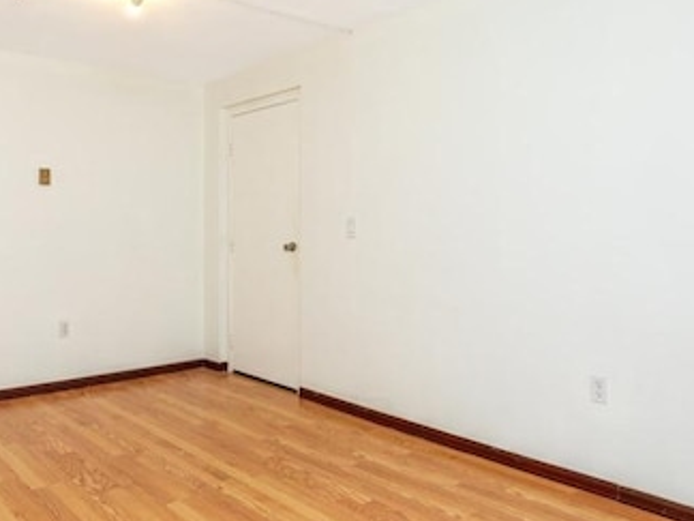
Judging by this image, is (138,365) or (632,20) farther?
(138,365)

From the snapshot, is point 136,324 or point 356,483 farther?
point 136,324

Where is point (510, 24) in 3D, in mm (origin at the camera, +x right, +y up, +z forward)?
(753, 1111, 3139)

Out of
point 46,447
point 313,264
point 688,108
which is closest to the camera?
point 688,108

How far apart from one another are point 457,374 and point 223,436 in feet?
4.21

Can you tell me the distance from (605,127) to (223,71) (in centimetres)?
283

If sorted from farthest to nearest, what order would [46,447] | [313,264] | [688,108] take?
1. [313,264]
2. [46,447]
3. [688,108]

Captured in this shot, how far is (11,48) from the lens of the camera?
3876 mm

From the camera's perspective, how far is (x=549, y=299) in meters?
3.04

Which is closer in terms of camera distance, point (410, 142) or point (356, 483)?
point (356, 483)

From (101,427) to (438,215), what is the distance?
7.19 feet

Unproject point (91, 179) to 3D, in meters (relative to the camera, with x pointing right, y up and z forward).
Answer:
(-1.84, 0.58, 4.40)

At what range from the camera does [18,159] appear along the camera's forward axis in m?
4.02

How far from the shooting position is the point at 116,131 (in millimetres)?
4528

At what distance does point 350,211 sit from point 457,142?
2.73 ft

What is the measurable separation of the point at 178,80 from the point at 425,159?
2.35 meters

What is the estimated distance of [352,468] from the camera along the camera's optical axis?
10.0 feet

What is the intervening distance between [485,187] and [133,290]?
274 cm

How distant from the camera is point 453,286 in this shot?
340 cm

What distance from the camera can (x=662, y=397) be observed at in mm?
2712

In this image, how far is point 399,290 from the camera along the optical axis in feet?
12.0

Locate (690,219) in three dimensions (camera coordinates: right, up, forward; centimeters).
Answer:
(129, 16, 263)

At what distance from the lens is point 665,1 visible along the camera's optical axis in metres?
2.67
